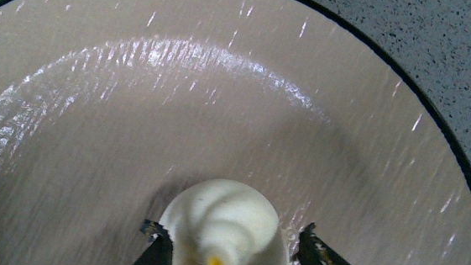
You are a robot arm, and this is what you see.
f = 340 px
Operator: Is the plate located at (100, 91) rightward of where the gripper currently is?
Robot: No
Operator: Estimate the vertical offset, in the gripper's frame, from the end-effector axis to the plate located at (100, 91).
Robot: Up by 2.9 cm
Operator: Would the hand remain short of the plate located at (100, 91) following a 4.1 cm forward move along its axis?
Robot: Yes
